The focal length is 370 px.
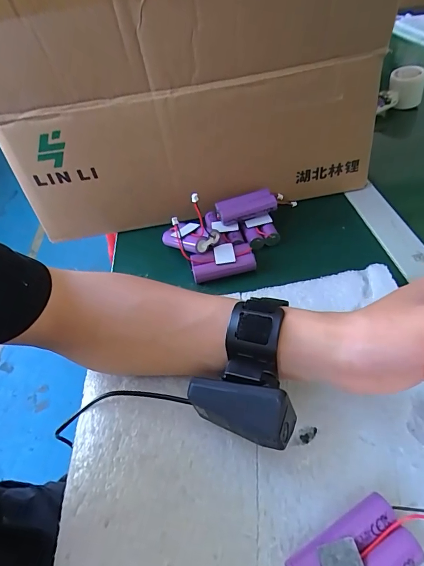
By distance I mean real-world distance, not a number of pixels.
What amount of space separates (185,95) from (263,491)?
33.7 cm

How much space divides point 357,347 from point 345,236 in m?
0.23

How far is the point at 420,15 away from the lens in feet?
3.62

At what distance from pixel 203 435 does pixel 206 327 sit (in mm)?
78

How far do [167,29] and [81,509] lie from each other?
36.5 centimetres

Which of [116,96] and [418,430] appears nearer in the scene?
[418,430]

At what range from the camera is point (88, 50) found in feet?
1.01

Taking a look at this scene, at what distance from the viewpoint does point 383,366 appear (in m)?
0.21

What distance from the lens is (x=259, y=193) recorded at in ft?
1.35

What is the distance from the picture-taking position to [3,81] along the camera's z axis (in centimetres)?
32.0

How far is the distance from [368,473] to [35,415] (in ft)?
3.60

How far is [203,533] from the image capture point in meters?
0.23

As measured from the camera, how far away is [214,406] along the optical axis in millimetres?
250

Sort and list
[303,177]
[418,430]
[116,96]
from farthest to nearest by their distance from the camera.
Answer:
[303,177], [116,96], [418,430]

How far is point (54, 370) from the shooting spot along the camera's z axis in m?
1.20

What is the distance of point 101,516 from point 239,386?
0.12m

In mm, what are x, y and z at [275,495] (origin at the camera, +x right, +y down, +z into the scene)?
(40, 133, 238)

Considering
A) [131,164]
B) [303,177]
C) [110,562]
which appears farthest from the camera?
[303,177]

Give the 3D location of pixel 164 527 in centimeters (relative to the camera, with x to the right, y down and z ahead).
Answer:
(-2.8, 14.7, 23.2)

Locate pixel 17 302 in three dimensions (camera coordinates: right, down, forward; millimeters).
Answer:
(-145, 14, 280)

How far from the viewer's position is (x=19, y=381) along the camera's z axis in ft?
3.92
